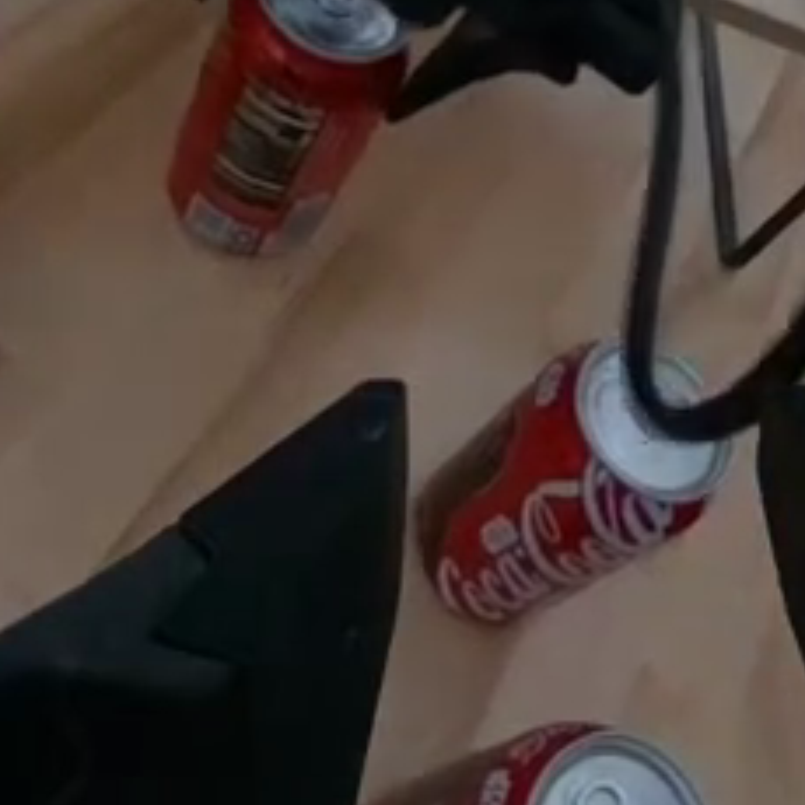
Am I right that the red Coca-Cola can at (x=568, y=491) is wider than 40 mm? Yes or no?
Yes.
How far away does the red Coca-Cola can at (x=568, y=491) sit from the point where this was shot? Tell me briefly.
Roughly 334 mm from the viewpoint.
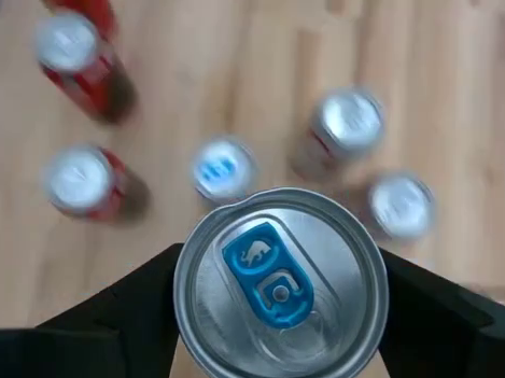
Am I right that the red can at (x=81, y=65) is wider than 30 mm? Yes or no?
Yes.
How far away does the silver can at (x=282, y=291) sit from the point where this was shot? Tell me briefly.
Roughly 85 mm from the viewpoint.
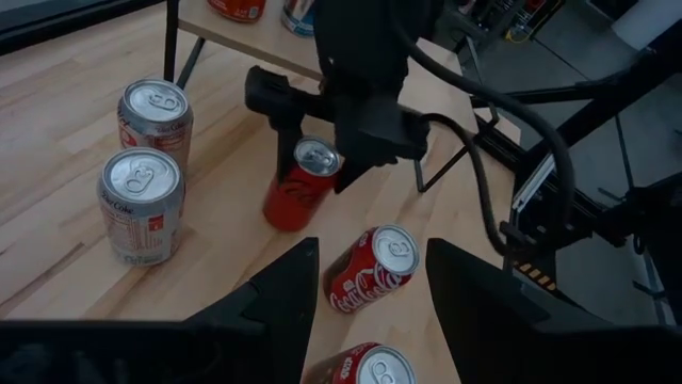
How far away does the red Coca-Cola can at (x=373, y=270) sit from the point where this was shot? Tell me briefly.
Roughly 331 mm from the viewpoint.
